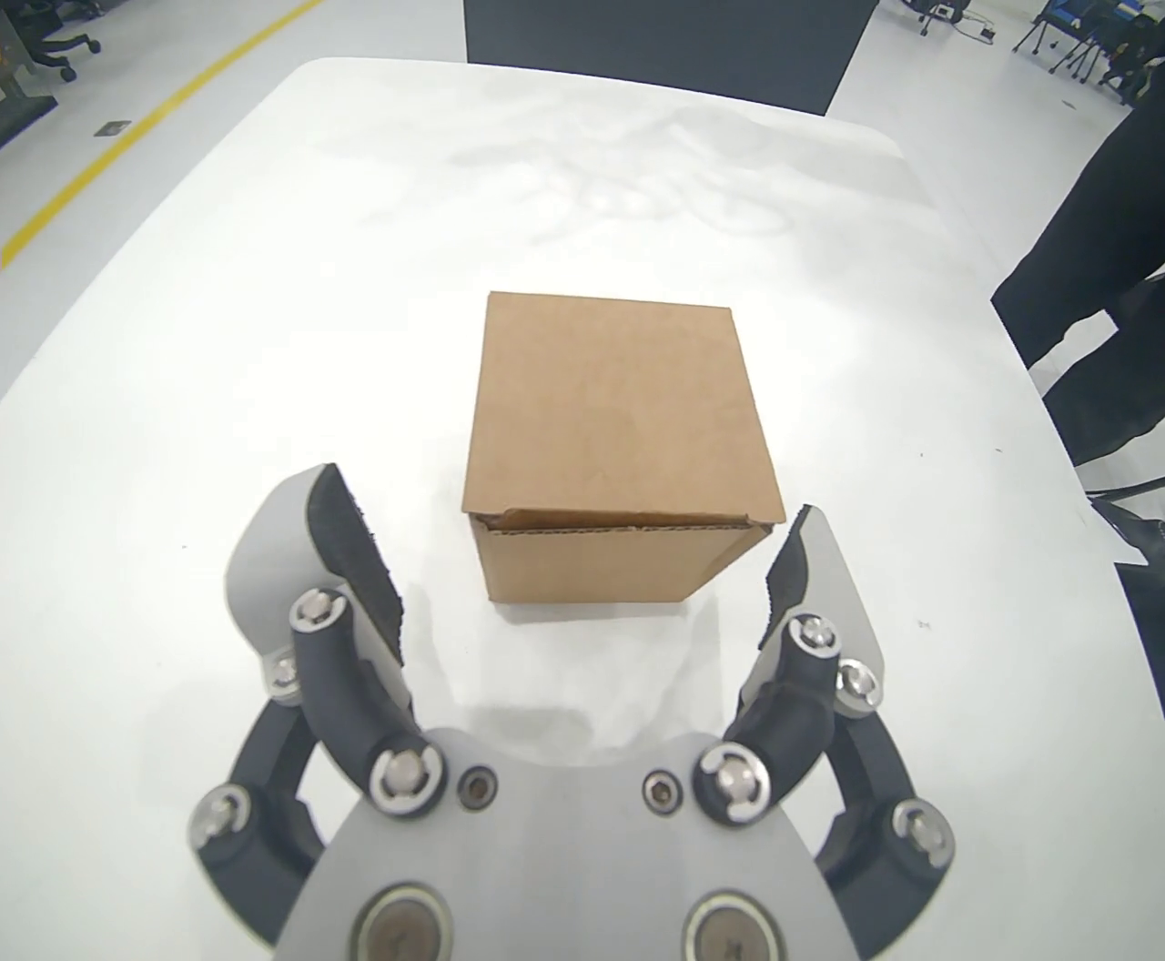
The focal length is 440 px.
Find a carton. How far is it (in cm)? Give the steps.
Pixel: (613, 444)
Opposite edges: (469, 447), (767, 447)
Span in the image = 767 - 469 = 298 px
Actual span: about 7.6 cm
Distance from the camera = focal length * actual span / span in the image = 440 * 7.6 / 298 = 11.2 cm
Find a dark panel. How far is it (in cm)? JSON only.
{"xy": [656, 40], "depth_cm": 75.4}
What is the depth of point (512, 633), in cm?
16.7
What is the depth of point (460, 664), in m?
0.16
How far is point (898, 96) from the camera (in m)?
2.35
